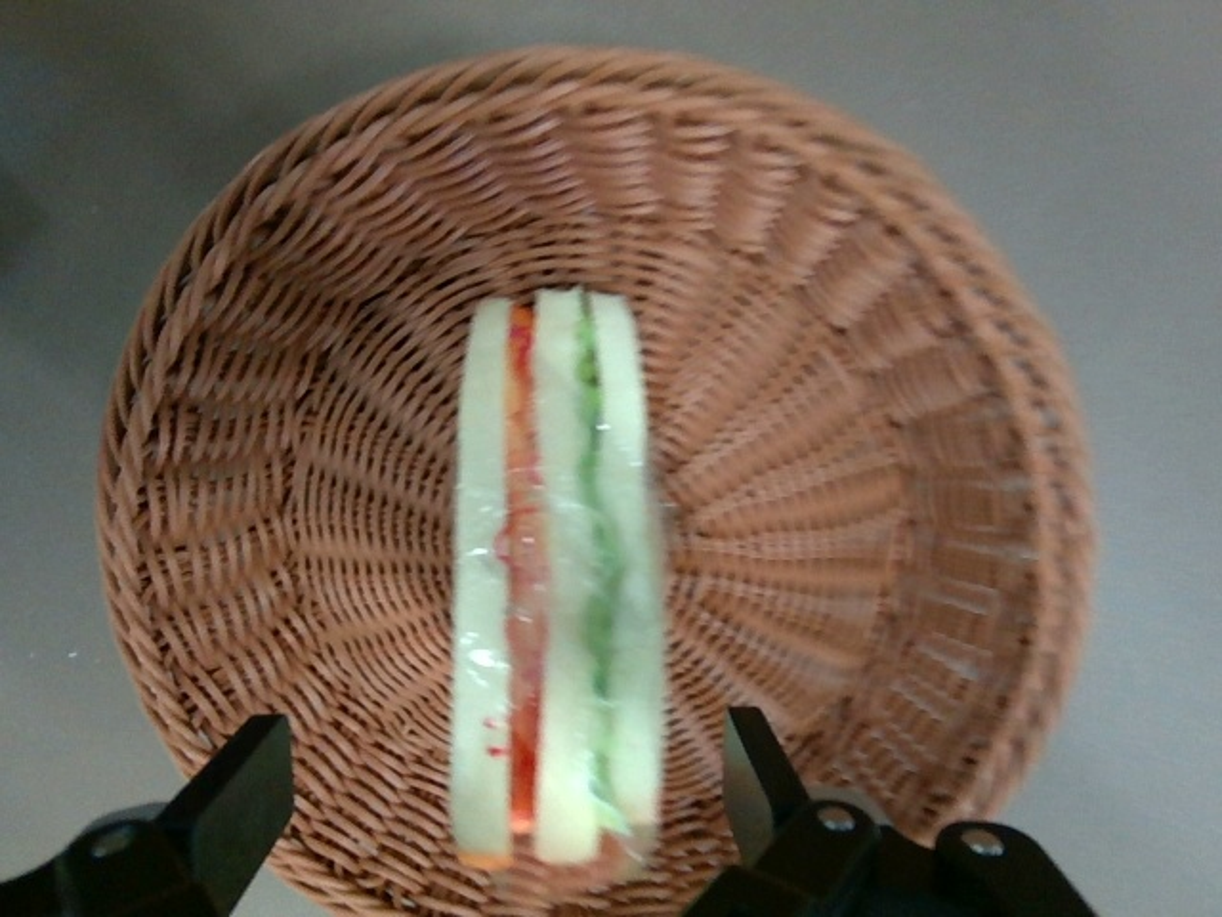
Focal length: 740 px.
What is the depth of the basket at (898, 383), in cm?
21.5
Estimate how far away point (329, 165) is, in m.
0.20
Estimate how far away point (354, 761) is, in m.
0.27
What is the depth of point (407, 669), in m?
0.28
